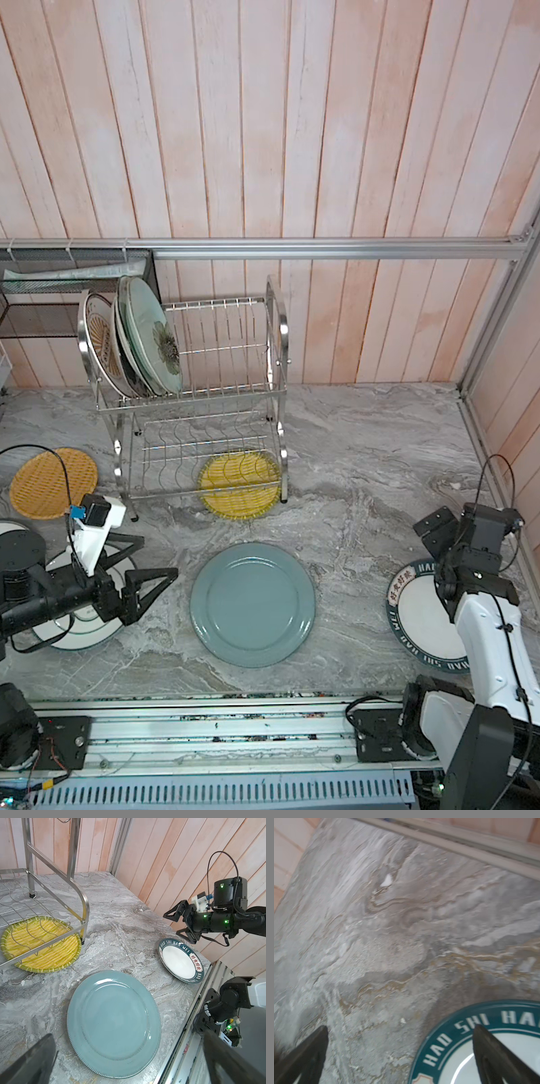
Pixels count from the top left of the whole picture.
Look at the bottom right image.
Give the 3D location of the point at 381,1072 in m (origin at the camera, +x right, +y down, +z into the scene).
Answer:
(-0.033, 0.143, 0.188)

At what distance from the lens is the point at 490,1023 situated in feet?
0.446

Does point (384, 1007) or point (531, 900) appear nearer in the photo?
point (531, 900)

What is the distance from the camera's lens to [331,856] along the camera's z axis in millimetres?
318

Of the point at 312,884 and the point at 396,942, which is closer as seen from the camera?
the point at 396,942

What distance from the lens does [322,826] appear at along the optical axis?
356 millimetres

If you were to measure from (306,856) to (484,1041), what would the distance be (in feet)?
1.638

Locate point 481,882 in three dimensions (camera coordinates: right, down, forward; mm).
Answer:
(85, -74, 173)

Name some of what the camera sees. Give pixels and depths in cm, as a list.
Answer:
- teal-rimmed plate [520,1020]: 12.7 cm

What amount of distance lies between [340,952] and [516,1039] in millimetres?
254

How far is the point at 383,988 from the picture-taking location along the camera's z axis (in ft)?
0.678

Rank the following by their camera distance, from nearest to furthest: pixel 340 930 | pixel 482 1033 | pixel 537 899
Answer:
pixel 482 1033
pixel 537 899
pixel 340 930

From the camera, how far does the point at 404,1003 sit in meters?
0.189

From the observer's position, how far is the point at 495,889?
166mm

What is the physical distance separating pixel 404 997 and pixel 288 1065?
137 mm

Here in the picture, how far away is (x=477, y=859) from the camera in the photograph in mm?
184

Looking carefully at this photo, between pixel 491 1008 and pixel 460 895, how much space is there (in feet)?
0.392

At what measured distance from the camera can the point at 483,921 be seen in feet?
0.544
